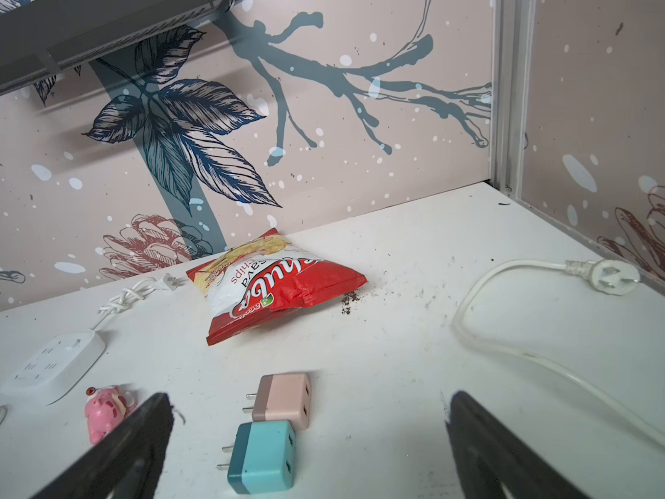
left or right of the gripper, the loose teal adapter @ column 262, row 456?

left

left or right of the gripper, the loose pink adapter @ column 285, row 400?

left

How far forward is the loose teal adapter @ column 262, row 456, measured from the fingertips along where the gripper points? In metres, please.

around 0.06 metres

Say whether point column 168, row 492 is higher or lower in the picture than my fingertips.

lower

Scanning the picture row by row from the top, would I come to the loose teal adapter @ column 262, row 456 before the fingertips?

no

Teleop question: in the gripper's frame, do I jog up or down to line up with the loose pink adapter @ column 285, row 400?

down

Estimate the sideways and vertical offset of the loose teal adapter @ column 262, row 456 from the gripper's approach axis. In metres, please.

left: 0.03 metres, down: 0.14 metres

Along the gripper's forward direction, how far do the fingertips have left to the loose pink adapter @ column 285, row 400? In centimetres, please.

around 10 centimetres

